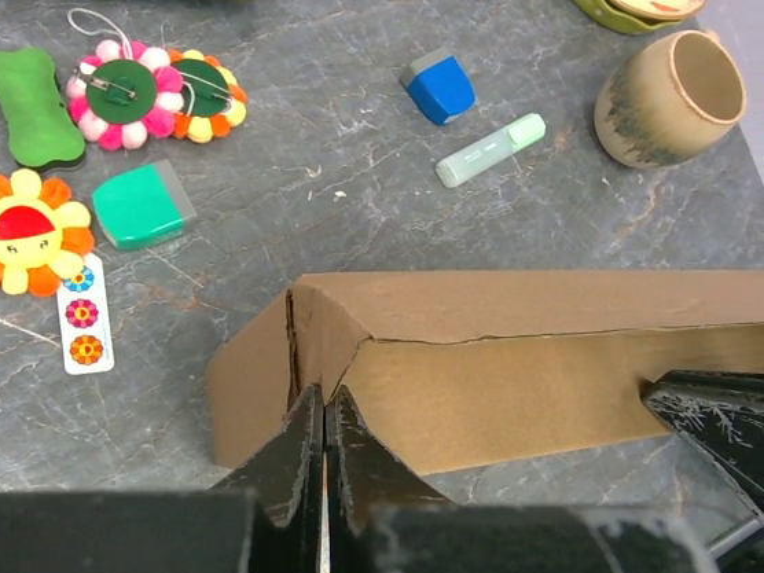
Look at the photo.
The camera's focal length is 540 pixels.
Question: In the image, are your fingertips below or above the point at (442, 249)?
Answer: below

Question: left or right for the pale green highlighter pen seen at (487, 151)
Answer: right

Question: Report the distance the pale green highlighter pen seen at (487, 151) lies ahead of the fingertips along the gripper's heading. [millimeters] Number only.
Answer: 301

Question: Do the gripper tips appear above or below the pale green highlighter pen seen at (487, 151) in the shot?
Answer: below

